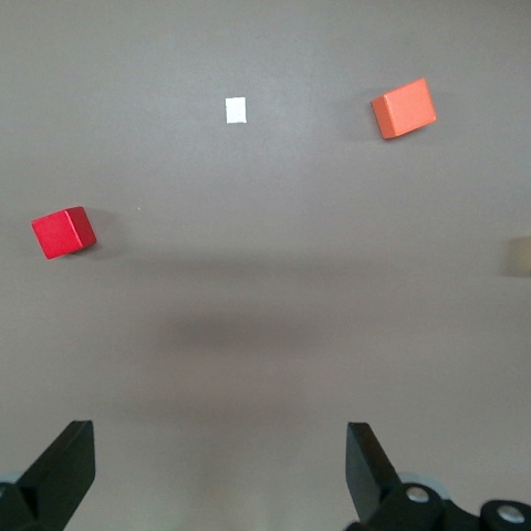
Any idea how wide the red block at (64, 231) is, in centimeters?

Around 6.2 cm across.

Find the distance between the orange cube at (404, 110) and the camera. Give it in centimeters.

47.8 cm.

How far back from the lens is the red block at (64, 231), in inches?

The red block at (64, 231) sits about 20.0 in away.

